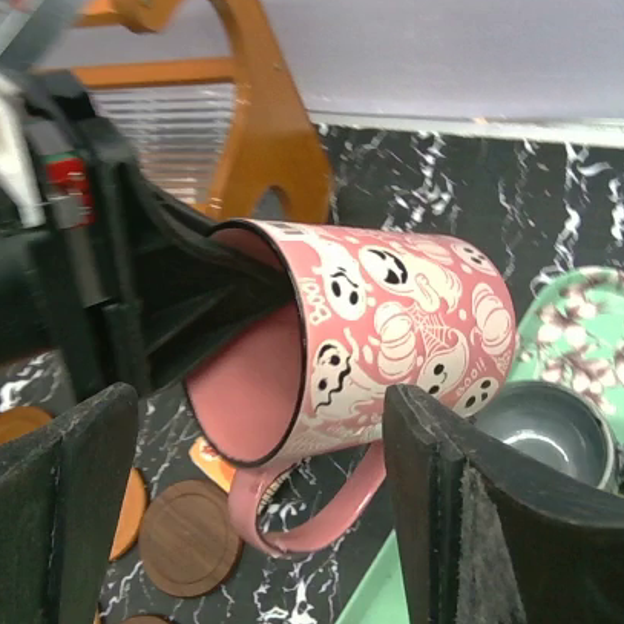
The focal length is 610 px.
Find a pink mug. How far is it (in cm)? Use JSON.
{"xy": [394, 308], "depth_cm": 20.0}
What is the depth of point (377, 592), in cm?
41.8
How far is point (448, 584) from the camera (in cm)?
9.5
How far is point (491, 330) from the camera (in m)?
0.232
